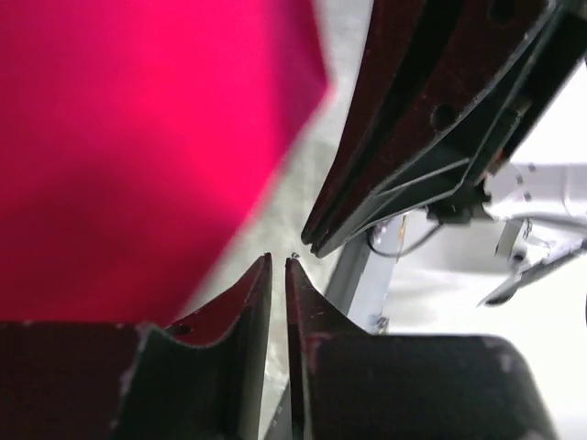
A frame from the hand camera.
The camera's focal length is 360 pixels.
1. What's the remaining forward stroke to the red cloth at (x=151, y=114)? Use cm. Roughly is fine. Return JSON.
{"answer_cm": 2}
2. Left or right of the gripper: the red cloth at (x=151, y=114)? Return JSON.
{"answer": "left"}
